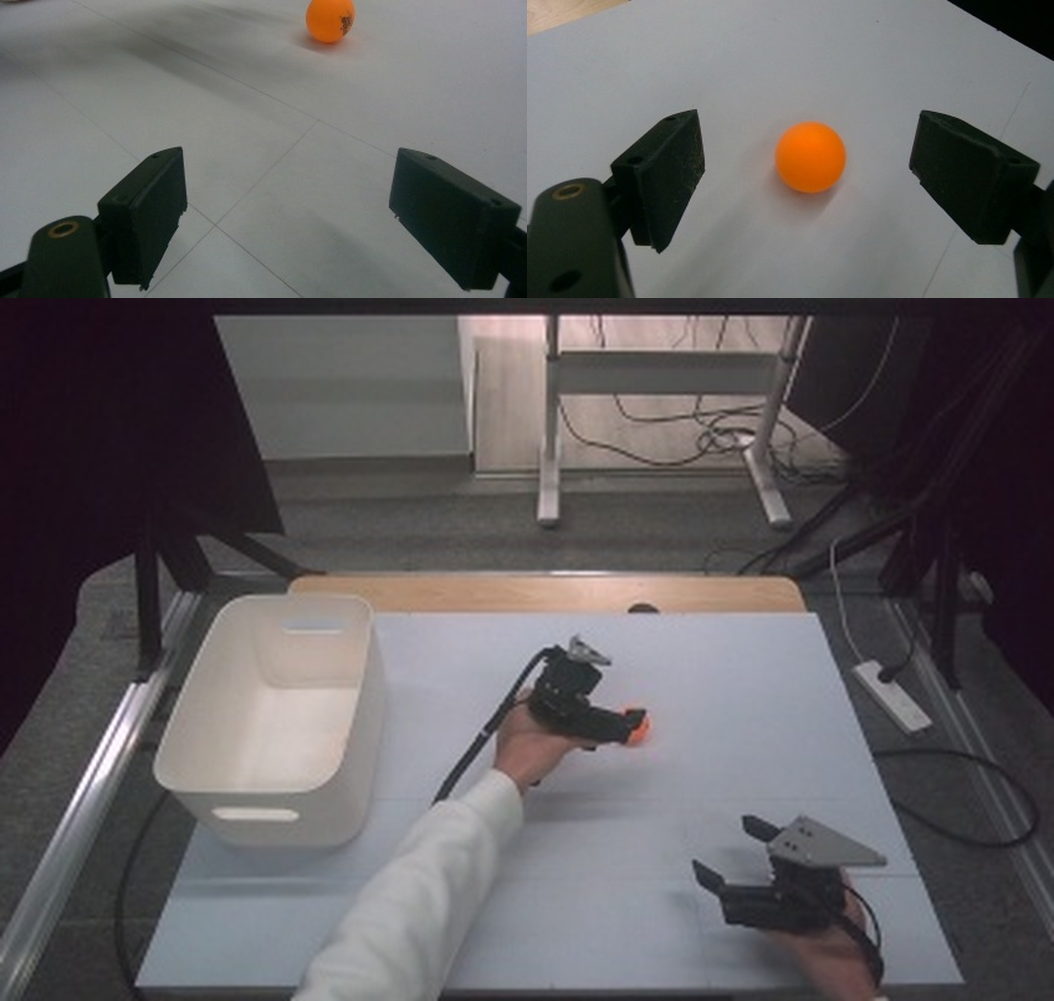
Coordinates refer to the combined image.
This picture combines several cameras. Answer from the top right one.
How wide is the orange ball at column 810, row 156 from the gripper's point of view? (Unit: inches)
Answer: I'd say 1.5 inches.
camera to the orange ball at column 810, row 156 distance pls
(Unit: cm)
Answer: Approximately 13.6 centimeters.
